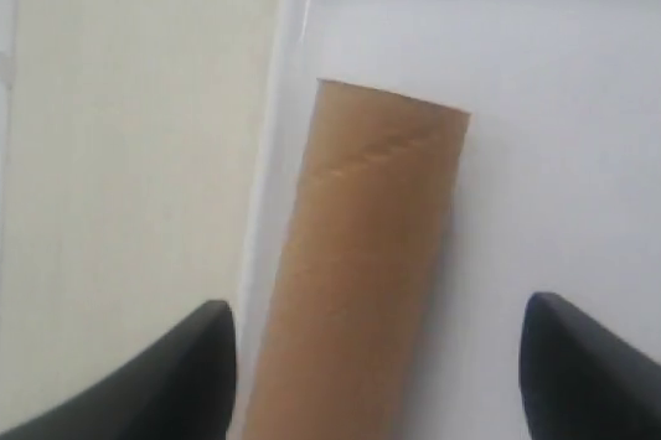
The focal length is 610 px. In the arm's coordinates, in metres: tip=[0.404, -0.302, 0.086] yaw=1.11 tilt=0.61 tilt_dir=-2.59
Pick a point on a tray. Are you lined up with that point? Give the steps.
Tray: at (581, 123)
Spot straight below the gripper: (534, 287)
Error right in the image ≈ 0.014 m
Error up in the image ≈ 0.055 m
Image right, in the arm's axes = (cos(yaw), sin(yaw)) = (cos(1.11), sin(1.11)) = (0.445, 0.896)
Image up, in the arm's axes = (-sin(yaw), cos(yaw)) = (-0.896, 0.445)
Move = error right * image right + error up * image up = 0.014 * (0.445, 0.896) + 0.055 * (-0.896, 0.445) = (-0.043, 0.037) m
Goal = tip + move = (0.404, -0.302) + (-0.043, 0.037) = (0.361, -0.265) m
Distance to move = sqrt((-0.043)^2 + 0.037^2) = 0.057 m
Lined up (within 0.02 m)? 0.057 >= 0.02, so no
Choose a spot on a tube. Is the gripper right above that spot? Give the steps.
Tube: at (355, 306)
Spot straight below the gripper: (534, 287)
Error right in the image ≈ -0.028 m
Error up in the image ≈ 0.003 m
Image right, in the arm's axes = (cos(yaw), sin(yaw)) = (cos(1.11), sin(1.11)) = (0.445, 0.896)
Image up, in the arm's axes = (-sin(yaw), cos(yaw)) = (-0.896, 0.445)
Move = error right * image right + error up * image up = -0.028 * (0.445, 0.896) + 0.003 * (-0.896, 0.445) = (-0.015, -0.024) m
Goal = tip + move = (0.404, -0.302) + (-0.015, -0.024) = (0.389, -0.326) m
Distance to move = sqrt((-0.015)^2 + (-0.024)^2) = 0.028 m
Lined up (within 0.02 m)? 0.028 >= 0.02, so no
